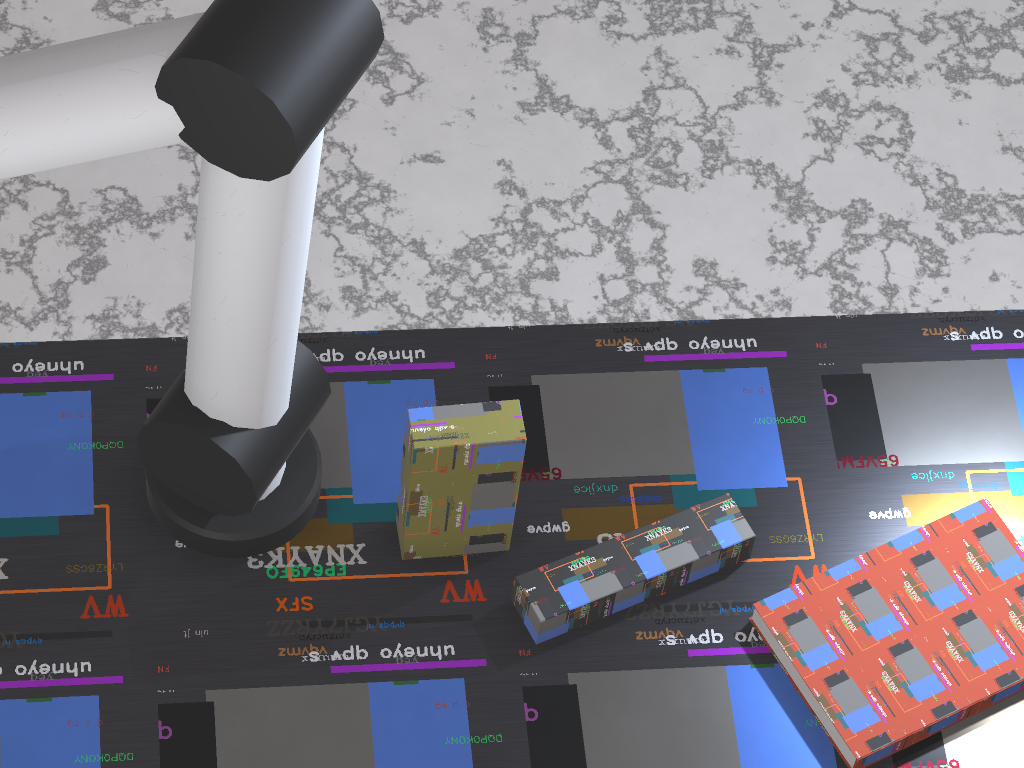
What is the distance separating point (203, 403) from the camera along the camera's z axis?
235.7cm

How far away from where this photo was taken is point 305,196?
2.139 m

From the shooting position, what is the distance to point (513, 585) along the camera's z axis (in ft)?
8.068

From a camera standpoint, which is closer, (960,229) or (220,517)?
(220,517)

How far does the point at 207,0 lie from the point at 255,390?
147.4 cm

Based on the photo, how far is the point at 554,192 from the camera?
3.591 meters

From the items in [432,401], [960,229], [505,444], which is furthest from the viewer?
[960,229]

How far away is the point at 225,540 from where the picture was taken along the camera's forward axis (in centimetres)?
245.3

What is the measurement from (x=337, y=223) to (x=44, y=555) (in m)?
1.134

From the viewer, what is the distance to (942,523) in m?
2.528

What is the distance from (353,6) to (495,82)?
1.645 metres

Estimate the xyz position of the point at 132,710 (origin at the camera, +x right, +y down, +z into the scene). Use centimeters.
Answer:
(-29.9, 25.7, 239.4)

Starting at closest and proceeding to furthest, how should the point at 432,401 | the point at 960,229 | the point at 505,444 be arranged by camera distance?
the point at 505,444 → the point at 432,401 → the point at 960,229

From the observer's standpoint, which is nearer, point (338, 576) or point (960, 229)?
point (338, 576)

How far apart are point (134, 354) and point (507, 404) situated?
377mm

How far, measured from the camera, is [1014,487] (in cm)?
258.3

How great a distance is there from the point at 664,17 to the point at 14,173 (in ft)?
5.753

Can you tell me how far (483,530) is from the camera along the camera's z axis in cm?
247.2

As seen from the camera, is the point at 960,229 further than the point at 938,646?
Yes

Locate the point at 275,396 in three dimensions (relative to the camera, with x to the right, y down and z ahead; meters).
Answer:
(-0.183, 0.010, 2.352)

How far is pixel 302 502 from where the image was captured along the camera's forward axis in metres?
2.474

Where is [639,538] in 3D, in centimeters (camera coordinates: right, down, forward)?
(10.4, 12.6, 247.9)

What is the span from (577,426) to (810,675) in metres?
0.306
